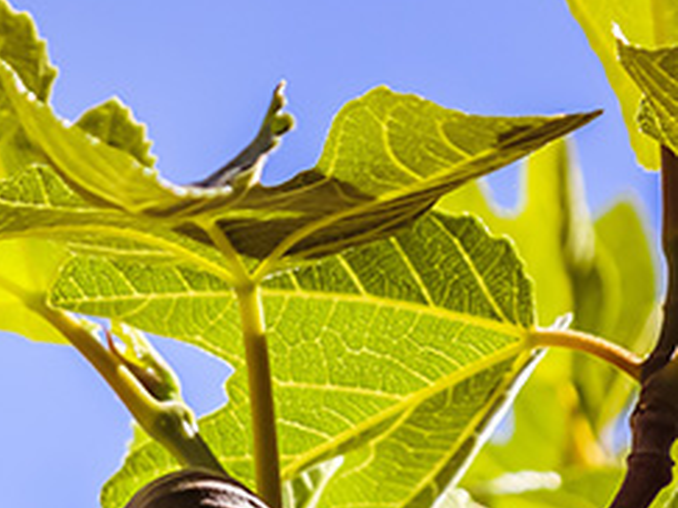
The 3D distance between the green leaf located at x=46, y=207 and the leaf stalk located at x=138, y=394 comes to 0.074 m.
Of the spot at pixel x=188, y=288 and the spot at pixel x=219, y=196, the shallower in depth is the spot at pixel x=219, y=196.
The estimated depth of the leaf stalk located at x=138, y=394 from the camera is 0.509 m.
